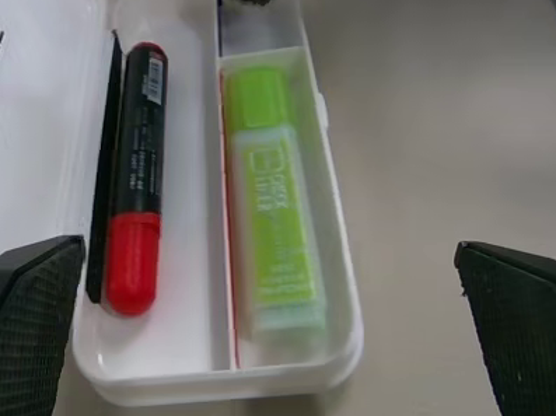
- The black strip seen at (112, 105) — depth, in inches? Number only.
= 8.6
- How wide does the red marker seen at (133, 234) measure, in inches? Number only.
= 0.6
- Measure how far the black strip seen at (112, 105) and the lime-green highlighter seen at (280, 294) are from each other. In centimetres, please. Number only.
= 10.7
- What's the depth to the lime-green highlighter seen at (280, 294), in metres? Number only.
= 0.162
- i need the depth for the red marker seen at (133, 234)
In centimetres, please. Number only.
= 17.5
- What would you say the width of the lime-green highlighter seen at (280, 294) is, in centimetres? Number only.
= 2.6
